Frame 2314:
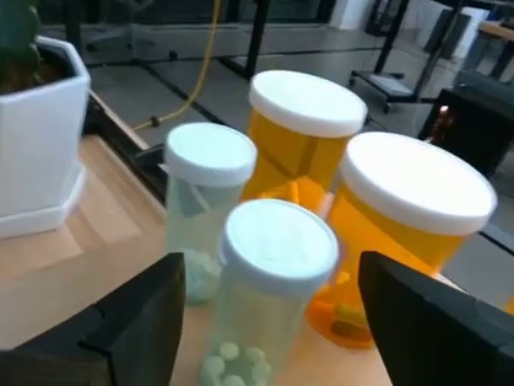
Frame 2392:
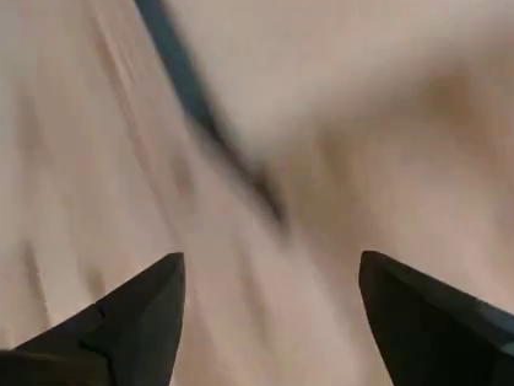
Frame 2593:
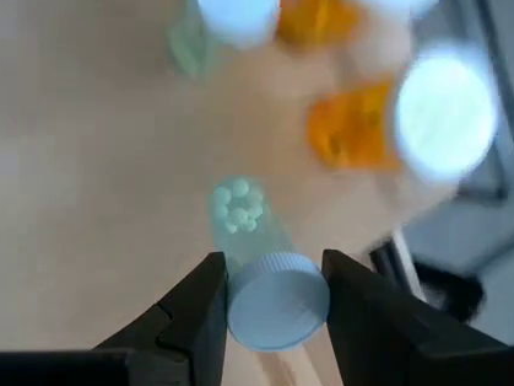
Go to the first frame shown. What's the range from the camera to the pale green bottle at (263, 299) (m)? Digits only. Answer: 0.08
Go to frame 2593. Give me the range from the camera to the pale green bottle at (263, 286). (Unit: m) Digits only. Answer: 0.09
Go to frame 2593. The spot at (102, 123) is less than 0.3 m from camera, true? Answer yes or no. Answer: Yes
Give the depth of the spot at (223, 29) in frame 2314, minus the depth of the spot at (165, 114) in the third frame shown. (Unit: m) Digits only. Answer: 3.70
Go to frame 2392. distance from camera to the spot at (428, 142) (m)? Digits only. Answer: 0.30
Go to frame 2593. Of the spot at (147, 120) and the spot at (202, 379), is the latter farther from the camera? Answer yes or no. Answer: No
